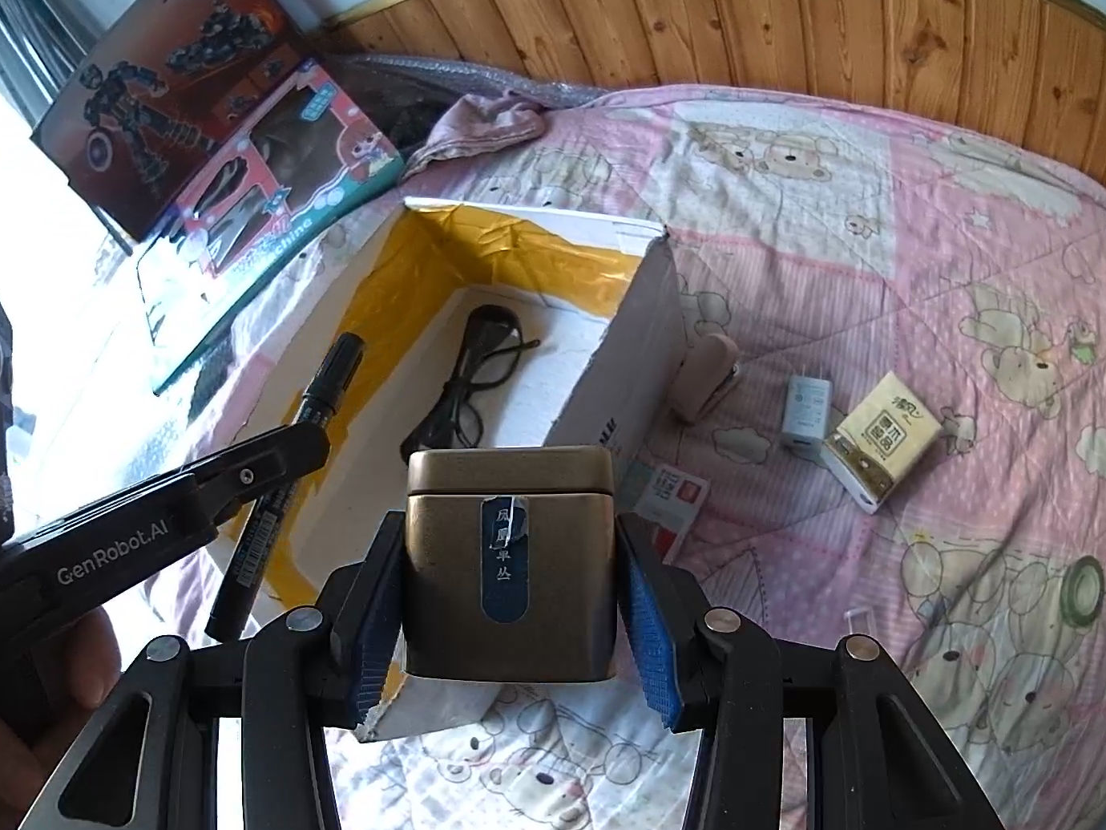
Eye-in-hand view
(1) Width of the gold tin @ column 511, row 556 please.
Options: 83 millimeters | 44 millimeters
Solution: 44 millimeters
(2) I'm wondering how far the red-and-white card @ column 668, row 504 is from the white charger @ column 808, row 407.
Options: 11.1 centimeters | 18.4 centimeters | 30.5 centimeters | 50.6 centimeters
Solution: 11.1 centimeters
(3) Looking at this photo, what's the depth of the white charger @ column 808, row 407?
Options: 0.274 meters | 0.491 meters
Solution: 0.274 meters
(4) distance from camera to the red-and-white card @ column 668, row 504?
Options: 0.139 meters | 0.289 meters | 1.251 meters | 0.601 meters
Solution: 0.289 meters
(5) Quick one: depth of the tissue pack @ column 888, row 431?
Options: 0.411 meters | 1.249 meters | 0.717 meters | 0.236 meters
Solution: 0.236 meters
